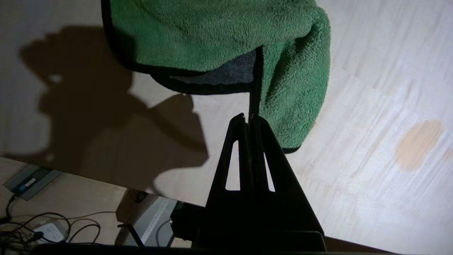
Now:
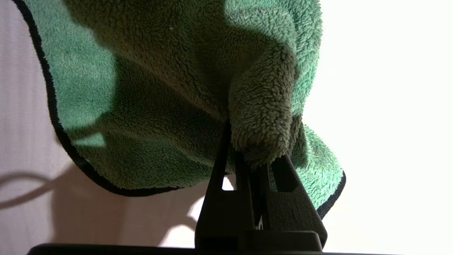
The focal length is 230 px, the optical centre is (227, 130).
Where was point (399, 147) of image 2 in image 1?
[339, 93]
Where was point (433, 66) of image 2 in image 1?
[353, 41]
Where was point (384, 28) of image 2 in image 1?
[328, 12]
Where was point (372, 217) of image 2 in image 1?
[326, 150]
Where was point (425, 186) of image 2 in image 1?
[356, 126]
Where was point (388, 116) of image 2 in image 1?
[333, 69]
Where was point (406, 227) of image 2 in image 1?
[347, 162]
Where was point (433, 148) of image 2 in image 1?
[358, 97]
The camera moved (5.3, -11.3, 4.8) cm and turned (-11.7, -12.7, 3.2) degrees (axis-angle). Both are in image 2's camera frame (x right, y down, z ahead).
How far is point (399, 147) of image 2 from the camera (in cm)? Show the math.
Same point in image 1: (339, 93)
Lens distortion: small
With the camera's turn undone = (339, 93) rotated by (11.7, 12.7, -3.2) degrees = (417, 23)
Disparity in y = 23 − 147 = -124 px
Pixels from centre = 23 − 130 = -107 px
Depth = (focal length × move down − pixels from centre × move ahead) ÷ disparity = (230 × (-11.3) − (-107) × 4.8) ÷ (-124) = (-2599 − (-513.6)) ÷ (-124) = -2085.4 ÷ (-124) = 16.8 cm
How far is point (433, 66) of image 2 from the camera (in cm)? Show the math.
Same point in image 1: (353, 41)
Lens distortion: small
With the camera's turn undone = (353, 41) rotated by (11.7, 12.7, -3.2) degrees = (445, -53)
Disparity in y = -53 − 66 = -119 px
Pixels from centre = -53 − 130 = -183 px
Depth = (focal length × move down − pixels from centre × move ahead) ÷ disparity = (230 × (-11.3) − (-183) × 4.8) ÷ (-119) = (-2599 − (-878.4)) ÷ (-119) = -1720.6 ÷ (-119) = 14.5 cm
